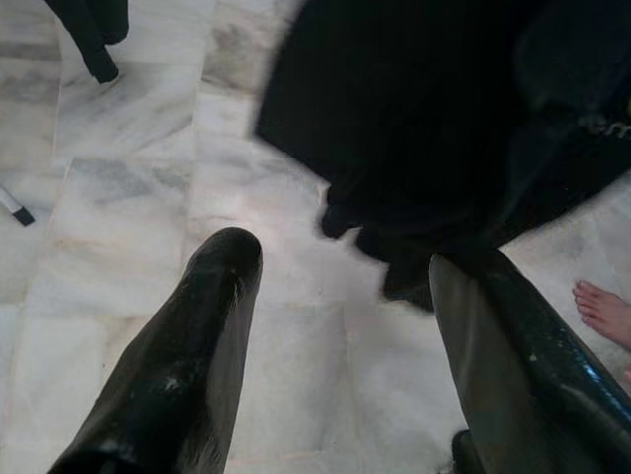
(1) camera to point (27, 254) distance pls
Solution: The scene depth at point (27, 254) is 726 millimetres.
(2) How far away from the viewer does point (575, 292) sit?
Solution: The distance from the camera to point (575, 292) is 785 millimetres.
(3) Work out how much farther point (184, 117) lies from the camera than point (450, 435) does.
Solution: From the camera, point (184, 117) is more distant than point (450, 435) by 259 millimetres.
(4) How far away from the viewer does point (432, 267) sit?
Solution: The distance between the camera and point (432, 267) comes out to 98 millimetres.
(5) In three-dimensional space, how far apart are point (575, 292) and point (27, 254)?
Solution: The actual distance between point (575, 292) and point (27, 254) is close to 1058 millimetres.
